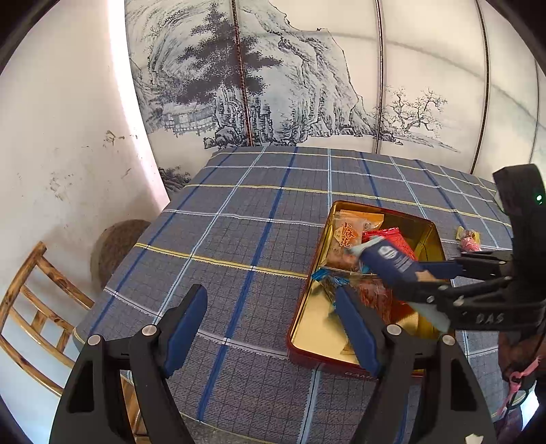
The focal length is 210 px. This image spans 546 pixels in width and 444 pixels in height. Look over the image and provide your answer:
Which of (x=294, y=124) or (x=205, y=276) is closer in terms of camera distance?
(x=205, y=276)

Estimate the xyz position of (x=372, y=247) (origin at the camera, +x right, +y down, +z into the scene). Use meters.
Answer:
(0.099, 0.015, 0.191)

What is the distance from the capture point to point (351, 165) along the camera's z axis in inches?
20.73

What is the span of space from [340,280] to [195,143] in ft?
2.669

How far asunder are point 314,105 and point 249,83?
0.242m

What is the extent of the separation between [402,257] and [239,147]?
2.137 feet

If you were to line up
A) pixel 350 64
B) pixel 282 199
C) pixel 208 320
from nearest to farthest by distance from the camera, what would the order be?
pixel 208 320
pixel 282 199
pixel 350 64

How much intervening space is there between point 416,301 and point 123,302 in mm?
371

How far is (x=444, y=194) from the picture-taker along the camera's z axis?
0.405 m

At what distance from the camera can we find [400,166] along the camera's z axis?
522 millimetres

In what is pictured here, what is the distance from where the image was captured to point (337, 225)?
0.272m

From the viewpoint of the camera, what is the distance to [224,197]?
439 mm

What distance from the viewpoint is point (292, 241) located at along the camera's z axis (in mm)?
325

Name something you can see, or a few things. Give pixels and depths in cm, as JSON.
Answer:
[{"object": "gold tin", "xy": [309, 328], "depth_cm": 21.8}, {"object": "checked bench", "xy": [222, 246], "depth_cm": 32.9}]

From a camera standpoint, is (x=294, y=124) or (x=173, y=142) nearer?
(x=294, y=124)

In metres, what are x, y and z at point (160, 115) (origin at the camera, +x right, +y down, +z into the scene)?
(-0.476, -0.498, 0.705)

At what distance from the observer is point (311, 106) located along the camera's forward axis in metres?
0.642

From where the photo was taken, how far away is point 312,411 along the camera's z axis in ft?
0.483
